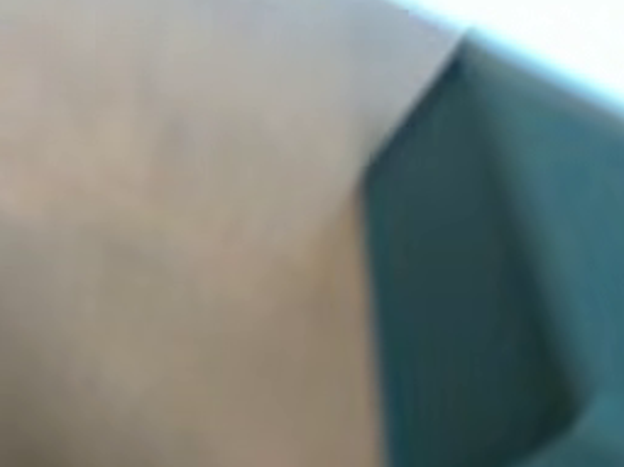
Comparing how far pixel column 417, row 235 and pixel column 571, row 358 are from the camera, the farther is pixel column 417, row 235.
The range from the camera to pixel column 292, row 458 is 252 millimetres.
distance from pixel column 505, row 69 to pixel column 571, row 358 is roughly 154 millimetres
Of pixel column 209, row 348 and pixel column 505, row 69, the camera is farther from pixel column 505, row 69.
